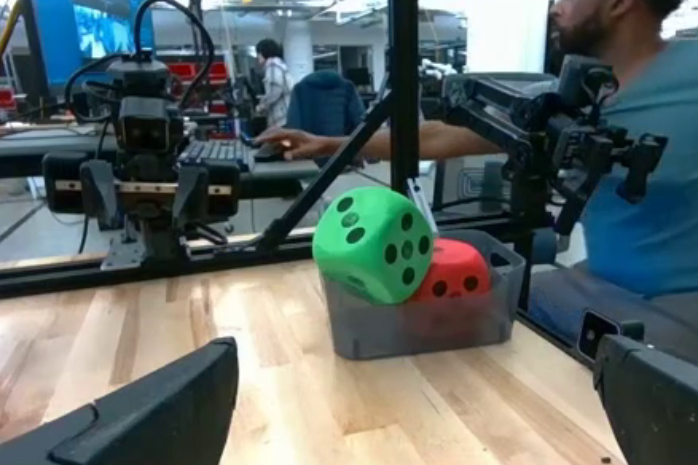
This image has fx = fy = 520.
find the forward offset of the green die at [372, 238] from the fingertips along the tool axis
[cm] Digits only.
30.5
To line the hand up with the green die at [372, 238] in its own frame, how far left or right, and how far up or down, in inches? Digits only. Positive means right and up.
(-0.5, -2.5)
